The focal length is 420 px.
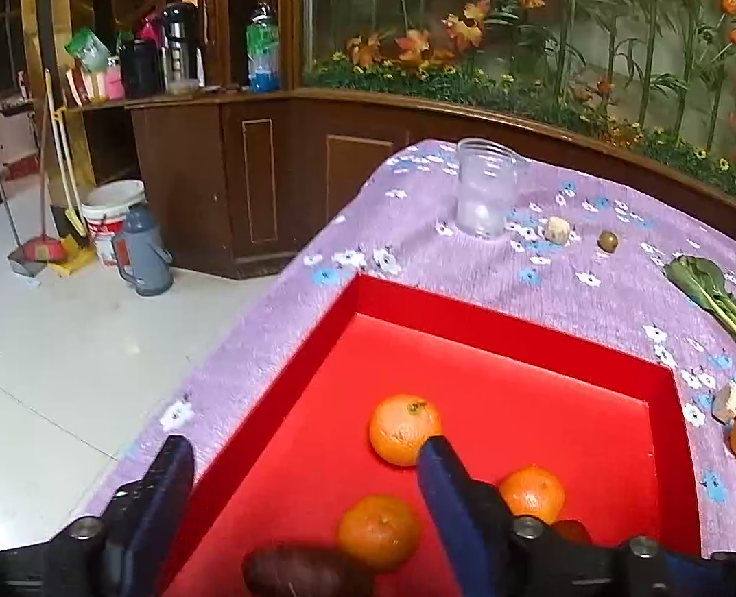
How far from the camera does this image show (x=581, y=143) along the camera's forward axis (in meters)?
1.147

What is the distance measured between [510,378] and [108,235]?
1.711 meters

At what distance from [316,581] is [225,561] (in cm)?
5.0

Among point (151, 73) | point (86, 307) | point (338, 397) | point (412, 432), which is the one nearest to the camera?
point (412, 432)

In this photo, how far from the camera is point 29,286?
4.991 feet

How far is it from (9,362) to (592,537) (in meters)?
1.746

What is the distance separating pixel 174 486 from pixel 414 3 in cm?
145.2

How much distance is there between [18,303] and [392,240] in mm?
1877

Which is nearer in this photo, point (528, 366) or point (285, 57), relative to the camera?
point (528, 366)

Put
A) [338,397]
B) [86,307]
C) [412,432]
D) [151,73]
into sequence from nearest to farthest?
[412,432] → [338,397] → [151,73] → [86,307]

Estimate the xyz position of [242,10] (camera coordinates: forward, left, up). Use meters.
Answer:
(1.222, 0.406, 1.061)

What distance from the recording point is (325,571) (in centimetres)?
12.6

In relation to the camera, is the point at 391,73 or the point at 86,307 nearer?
the point at 391,73

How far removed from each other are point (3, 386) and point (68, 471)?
52.8 cm

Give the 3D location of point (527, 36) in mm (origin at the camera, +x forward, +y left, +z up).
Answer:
(1090, -537, 835)

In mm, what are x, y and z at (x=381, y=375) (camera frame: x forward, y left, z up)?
(251, -9, -46)

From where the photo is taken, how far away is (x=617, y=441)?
0.220 m

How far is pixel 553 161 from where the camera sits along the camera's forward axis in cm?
121.7

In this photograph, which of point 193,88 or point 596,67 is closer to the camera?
point 596,67

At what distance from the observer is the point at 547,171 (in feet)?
2.090

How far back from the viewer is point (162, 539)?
73mm

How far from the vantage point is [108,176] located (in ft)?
5.588

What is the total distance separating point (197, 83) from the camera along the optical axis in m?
1.363
